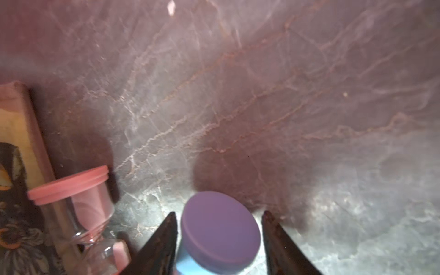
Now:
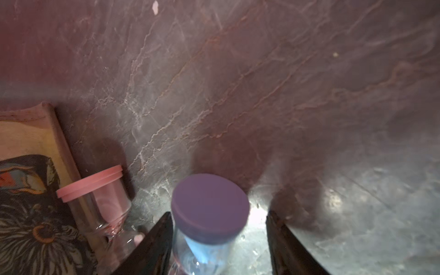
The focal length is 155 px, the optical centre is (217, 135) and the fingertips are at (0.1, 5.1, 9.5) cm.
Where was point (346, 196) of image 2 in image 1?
[336, 223]
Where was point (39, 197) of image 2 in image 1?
[4, 194]
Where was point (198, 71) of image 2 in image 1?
[209, 83]
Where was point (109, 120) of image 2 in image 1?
[99, 115]
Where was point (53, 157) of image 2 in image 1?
[21, 146]
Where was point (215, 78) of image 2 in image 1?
[226, 93]
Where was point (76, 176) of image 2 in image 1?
[48, 171]
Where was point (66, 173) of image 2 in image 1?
[35, 167]
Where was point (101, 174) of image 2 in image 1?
[86, 176]
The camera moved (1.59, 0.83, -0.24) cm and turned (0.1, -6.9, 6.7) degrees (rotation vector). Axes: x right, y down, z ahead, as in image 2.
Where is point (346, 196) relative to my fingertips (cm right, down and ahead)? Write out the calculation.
In image 1: (336, 223)
Lens distortion: small
Corrected for the turn = (336, 223) rotated by (-0.1, 6.9, -6.7) degrees = (380, 216)
Disparity in x = 380 − 346 = 34 px
Pixels from centre = 380 − 217 = 163 px
Depth = (focal length × move right − pixels from centre × move ahead) / disparity = (155 × 1.59 − 163 × (-0.24)) / 34 = (246.45 − (-39.12)) / 34 = 285.57 / 34 = 8.4 cm
Right of the camera ≈ 7.0 cm
Down from the camera ≈ 3.1 cm
Offset = (right, down, depth) − fingertips = (7.0, 3.1, 8.4) − (0.1, 5.1, 9.5) = (6.9, -2.0, -1.1) cm
Between the fingers? no
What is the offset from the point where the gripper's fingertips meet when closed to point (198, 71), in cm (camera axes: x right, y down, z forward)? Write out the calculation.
In image 1: (209, 83)
Lens distortion: small
Corrected for the turn = (209, 83) rotated by (-0.1, 6.9, -6.7) degrees = (222, 84)
Disparity in x = 222 − 198 = 24 px
Pixels from centre = 222 − 217 = 5 px
Depth = (focal length × move right − pixels from centre × move ahead) / disparity = (155 × 1.59 − 5 × (-0.24)) / 24 = (246.45 − (-1.2)) / 24 = 247.65 / 24 = 10.3 cm
Right of the camera ≈ -1.3 cm
Down from the camera ≈ -4.0 cm
Offset = (right, down, depth) − fingertips = (-1.3, -4.0, 10.3) − (0.1, 5.1, 9.5) = (-1.4, -9.1, 0.8) cm
Between the fingers? no
